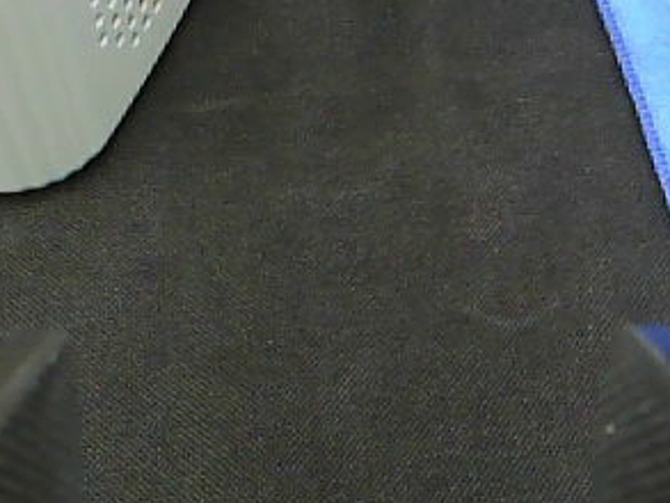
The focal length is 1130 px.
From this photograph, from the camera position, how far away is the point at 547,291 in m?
0.413

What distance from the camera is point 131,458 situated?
1.252 feet

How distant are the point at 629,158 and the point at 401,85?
0.097 meters

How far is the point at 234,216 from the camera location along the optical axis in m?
0.433

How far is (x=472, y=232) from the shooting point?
1.404 ft

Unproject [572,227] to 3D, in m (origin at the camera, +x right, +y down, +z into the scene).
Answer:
(0.090, -0.009, 0.429)

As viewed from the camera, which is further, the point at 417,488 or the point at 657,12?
the point at 657,12

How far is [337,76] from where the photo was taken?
47.1 centimetres

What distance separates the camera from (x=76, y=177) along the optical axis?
444mm

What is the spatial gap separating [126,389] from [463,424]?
11.4cm

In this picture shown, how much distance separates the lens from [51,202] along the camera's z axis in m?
0.438

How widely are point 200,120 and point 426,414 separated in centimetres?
15.5

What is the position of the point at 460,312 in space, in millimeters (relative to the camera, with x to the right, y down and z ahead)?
(45, 21, 409)

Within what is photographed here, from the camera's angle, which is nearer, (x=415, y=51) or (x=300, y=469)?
(x=300, y=469)

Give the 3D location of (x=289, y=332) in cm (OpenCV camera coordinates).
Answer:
(-1.6, 2.8, 40.6)

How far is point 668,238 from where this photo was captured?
16.77 inches

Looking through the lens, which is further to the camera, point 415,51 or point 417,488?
point 415,51

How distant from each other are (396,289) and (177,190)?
0.095 m

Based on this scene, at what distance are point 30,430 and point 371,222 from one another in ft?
1.072

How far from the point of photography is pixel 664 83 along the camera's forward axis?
0.468 meters

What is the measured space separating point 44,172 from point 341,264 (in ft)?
0.386
